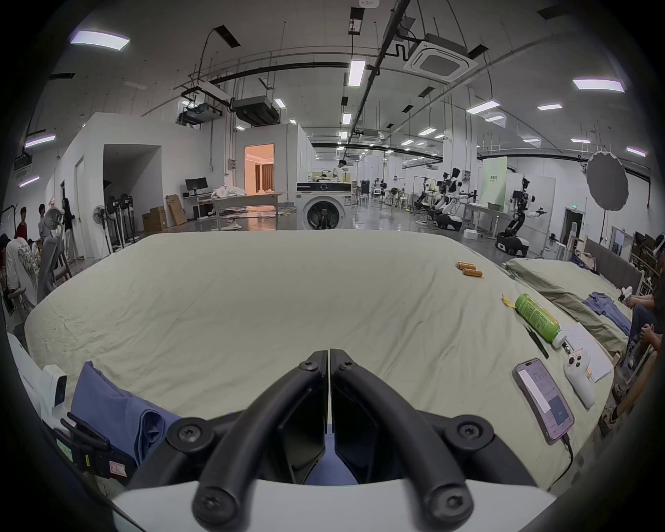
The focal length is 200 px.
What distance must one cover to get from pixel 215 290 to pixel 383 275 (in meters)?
0.447

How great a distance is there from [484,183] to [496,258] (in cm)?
300.2

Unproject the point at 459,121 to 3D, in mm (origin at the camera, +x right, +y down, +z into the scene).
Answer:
(4342, -4987, 4625)

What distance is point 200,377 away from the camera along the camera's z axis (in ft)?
0.703

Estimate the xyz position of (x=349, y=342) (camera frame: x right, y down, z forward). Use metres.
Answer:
(0.027, 0.124, 0.309)

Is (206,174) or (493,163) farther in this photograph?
(206,174)

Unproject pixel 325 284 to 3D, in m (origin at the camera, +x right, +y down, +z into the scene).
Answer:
(-0.019, 0.044, 0.487)

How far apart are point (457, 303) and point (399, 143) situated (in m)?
8.679

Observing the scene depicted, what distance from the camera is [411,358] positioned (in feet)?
0.888

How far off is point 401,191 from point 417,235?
269.99 inches

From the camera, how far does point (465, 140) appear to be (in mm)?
4844

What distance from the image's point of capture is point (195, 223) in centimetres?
451.6

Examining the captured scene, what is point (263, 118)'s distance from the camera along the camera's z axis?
15.910ft

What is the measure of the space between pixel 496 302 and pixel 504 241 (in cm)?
375.0

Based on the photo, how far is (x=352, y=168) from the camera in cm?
716.6

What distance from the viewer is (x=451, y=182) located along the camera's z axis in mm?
3905

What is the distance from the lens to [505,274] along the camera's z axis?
58.0 centimetres

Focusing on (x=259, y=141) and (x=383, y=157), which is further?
(x=383, y=157)

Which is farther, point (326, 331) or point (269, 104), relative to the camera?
point (269, 104)

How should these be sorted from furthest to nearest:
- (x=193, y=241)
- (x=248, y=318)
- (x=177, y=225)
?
(x=177, y=225), (x=193, y=241), (x=248, y=318)

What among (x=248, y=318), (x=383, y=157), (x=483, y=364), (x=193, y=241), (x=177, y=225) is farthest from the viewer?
(x=383, y=157)

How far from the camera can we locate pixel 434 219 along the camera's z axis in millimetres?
4438

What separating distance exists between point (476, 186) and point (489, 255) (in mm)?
4514
